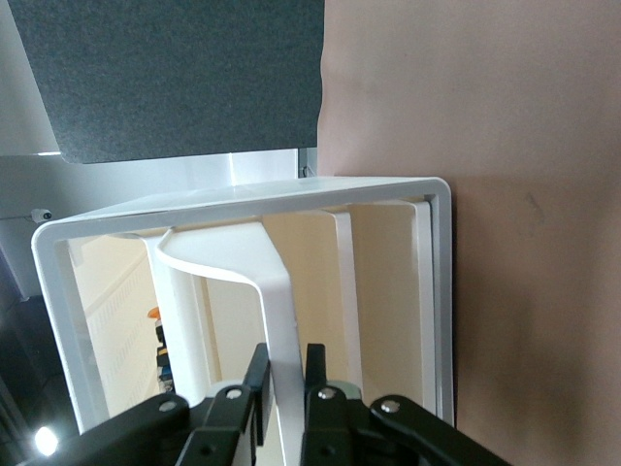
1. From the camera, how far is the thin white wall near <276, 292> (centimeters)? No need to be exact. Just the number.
15
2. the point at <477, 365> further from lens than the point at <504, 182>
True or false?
True
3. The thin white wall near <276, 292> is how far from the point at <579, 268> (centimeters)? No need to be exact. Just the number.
16
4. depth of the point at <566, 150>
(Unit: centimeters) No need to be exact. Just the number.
19
